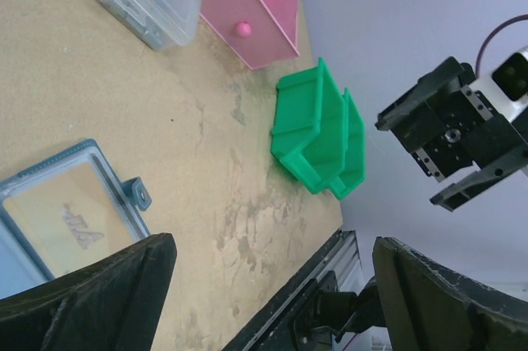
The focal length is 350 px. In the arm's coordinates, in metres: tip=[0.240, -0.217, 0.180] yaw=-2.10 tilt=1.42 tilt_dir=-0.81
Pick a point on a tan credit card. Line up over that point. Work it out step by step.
Tan credit card: pixel (62, 211)
Going straight down, the gripper lands at: (50, 270)
Gap right in the picture ≈ -0.006 m, after correcting for the viewing angle (in raw pixels, the point is right of the landing spot)
Gap up in the picture ≈ 0.036 m
Picture right, in the arm's axes = (cos(yaw), sin(yaw)) = (cos(-2.10), sin(-2.10)) = (-0.505, -0.863)
Picture up, in the arm's axes = (-sin(yaw), cos(yaw)) = (0.863, -0.505)
Move = gap right × picture right + gap up × picture up = -0.006 × (-0.505, -0.863) + 0.036 × (0.863, -0.505) = (0.034, -0.013) m
Goal = tip + move = (0.240, -0.217) + (0.034, -0.013) = (0.274, -0.230) m
Length of the move = √(0.034² + (-0.013)²) = 0.036 m
Lined up before moving (within 0.02 m)? 0.036 ≥ 0.02, so no
